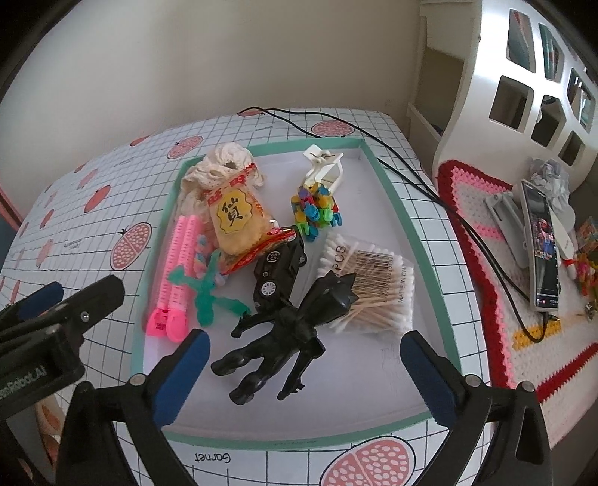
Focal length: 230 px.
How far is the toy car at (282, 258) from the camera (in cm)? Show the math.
True size ≈ 6.0 cm
Edges: (260, 311), (296, 227)
Size in the image = √((296 - 260)² + (311 - 227)²) = 91 px
Distance = focal length × true size / size in the image = 230 × 6.0 / 91 = 15.2 cm
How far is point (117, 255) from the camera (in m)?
0.21
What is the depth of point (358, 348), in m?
0.15
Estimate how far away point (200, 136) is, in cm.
34.1
